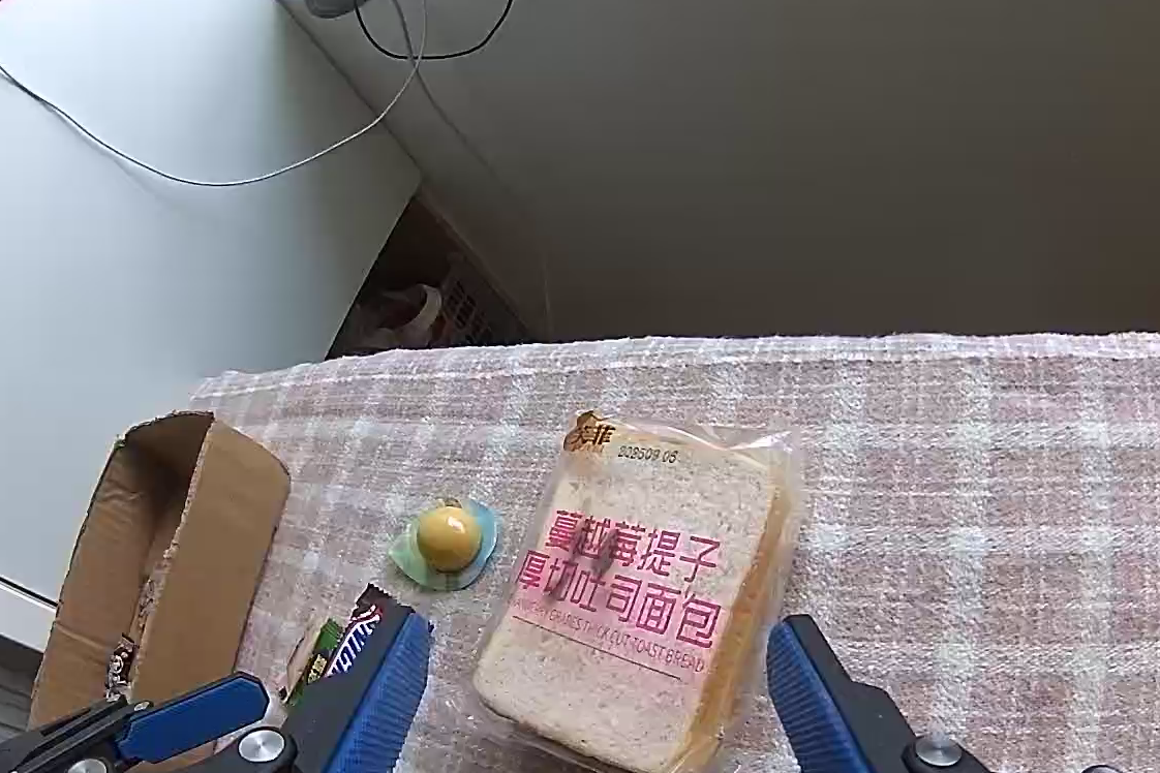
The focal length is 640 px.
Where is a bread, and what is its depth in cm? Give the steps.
Pixel: (611, 656)
Edges: (579, 752), (705, 442)
Span in pixels = sqrt((705 - 579)**2 + (752 - 442)**2) = 335 px
Actual span ~ 10.0 cm
Depth = focal length * actual span / span in pixels = 640 * 10.0 / 335 = 19.1 cm
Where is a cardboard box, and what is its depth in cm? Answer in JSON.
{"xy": [162, 596], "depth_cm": 25.1}
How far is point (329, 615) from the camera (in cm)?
28.3
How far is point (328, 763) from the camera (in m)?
0.072
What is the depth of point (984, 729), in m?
0.152
